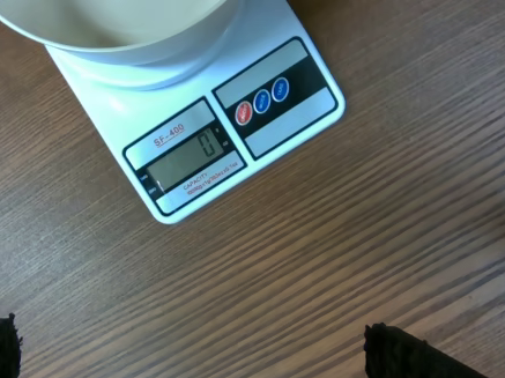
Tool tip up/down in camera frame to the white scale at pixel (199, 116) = up
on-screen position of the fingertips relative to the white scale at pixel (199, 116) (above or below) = below
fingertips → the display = 6.9 inches
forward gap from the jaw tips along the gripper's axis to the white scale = 7.2 inches
